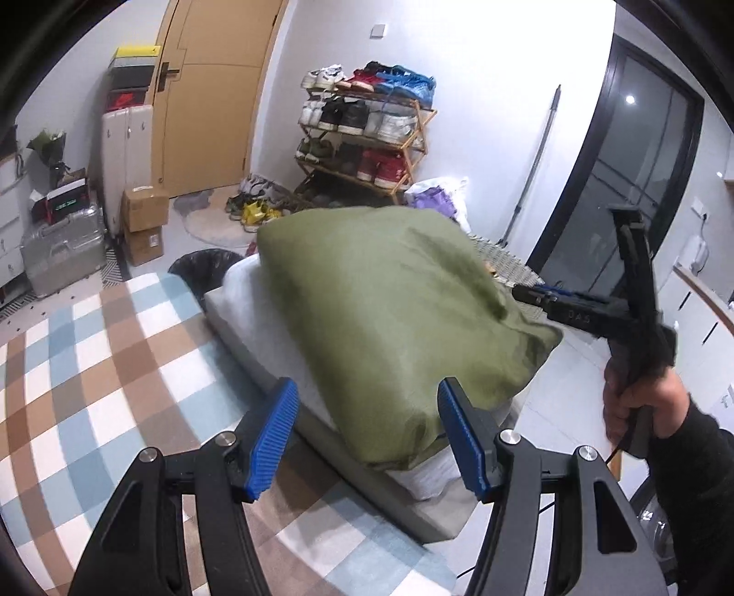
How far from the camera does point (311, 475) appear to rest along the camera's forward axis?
0.730ft

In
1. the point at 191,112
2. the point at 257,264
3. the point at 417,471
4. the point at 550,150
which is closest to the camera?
the point at 417,471

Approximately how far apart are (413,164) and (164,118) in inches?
59.89

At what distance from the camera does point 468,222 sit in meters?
1.10

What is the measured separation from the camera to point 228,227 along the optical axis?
1.30 metres

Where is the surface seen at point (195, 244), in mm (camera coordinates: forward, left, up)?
(1134, 828, 315)

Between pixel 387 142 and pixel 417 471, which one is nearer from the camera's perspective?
pixel 417 471

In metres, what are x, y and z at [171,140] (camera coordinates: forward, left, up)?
(1.189, 1.233, 1.063)

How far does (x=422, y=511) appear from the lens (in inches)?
6.52

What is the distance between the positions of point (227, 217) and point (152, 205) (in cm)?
57.3

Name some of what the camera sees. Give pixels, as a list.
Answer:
- white table [413, 472]
- folded green jacket [390, 317]

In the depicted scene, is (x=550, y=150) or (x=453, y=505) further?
(x=550, y=150)

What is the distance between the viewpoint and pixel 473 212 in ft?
3.52

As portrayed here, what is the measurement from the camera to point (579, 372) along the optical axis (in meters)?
0.97

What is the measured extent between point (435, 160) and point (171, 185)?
162.1cm

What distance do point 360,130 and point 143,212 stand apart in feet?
3.07

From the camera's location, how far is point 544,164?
2.683 feet

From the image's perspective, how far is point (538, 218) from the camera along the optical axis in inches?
36.50
